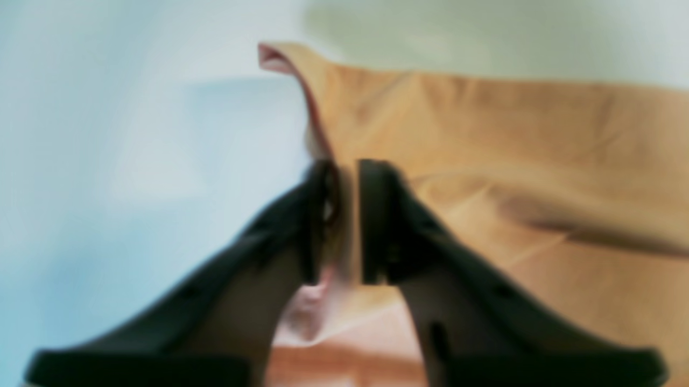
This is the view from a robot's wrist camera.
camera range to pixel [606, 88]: 7 inches
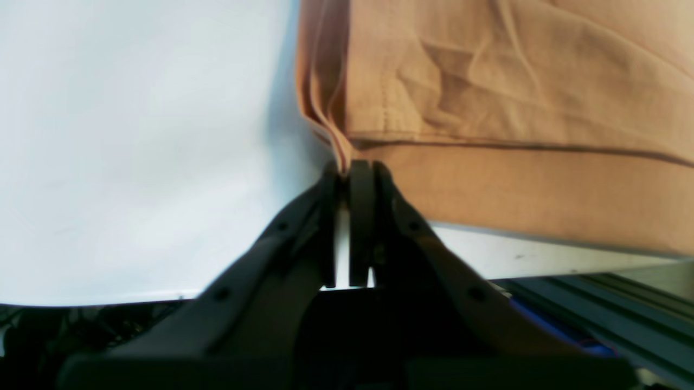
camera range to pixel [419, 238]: 3 inches
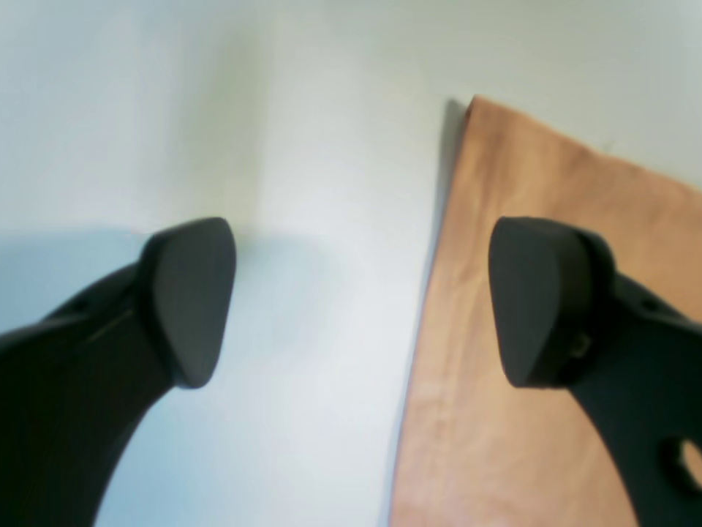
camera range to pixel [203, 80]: 6 inches
